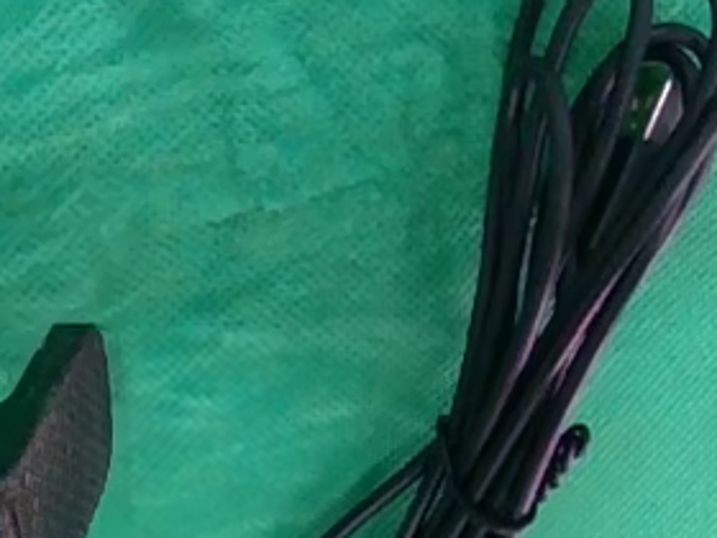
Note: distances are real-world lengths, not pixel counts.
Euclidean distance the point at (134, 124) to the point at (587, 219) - 66 millimeters
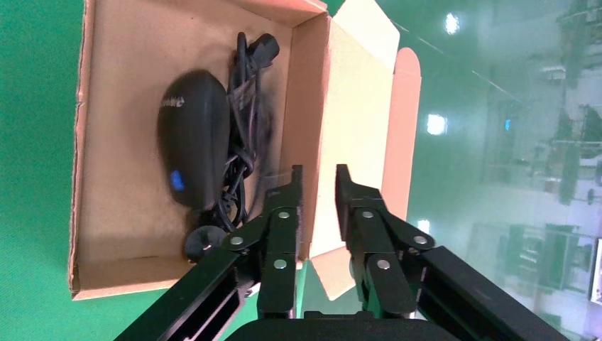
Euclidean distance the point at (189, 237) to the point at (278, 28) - 211 millimeters
